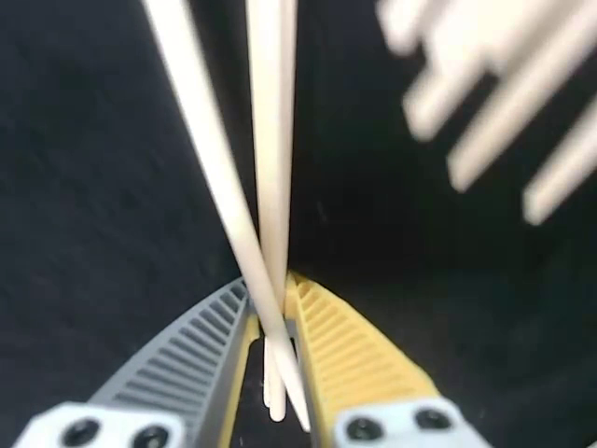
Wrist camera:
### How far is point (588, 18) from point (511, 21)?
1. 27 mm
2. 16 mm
2. 16 mm

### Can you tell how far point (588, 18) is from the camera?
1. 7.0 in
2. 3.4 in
2. 3.4 in

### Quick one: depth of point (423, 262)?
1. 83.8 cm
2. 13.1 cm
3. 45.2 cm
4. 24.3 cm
2. 13.1 cm

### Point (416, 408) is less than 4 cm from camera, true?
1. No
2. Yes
1. No

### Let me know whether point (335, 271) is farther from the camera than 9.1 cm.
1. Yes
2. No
1. Yes

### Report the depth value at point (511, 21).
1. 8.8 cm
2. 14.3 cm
1. 8.8 cm

